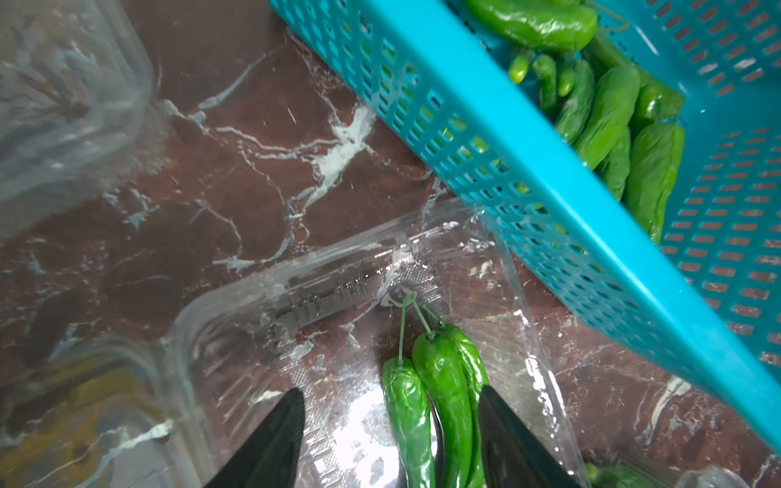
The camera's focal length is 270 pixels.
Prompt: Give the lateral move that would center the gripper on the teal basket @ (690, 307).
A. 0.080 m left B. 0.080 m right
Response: B. 0.080 m right

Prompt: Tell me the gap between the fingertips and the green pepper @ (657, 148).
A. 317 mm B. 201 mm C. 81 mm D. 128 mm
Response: B. 201 mm

